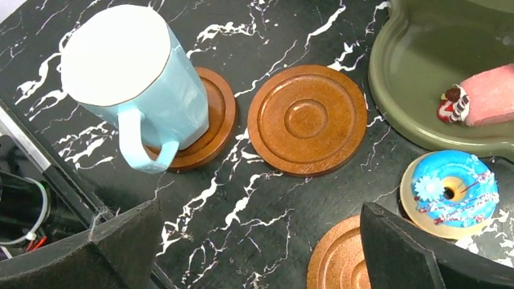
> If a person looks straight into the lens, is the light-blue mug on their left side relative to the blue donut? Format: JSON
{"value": "no"}
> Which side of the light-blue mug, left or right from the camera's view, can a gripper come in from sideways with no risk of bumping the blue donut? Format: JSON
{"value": "left"}
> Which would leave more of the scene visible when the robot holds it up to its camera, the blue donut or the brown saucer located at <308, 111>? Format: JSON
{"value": "the blue donut"}
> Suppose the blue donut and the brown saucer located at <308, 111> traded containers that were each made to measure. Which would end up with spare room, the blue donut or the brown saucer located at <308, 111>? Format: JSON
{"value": "the blue donut"}
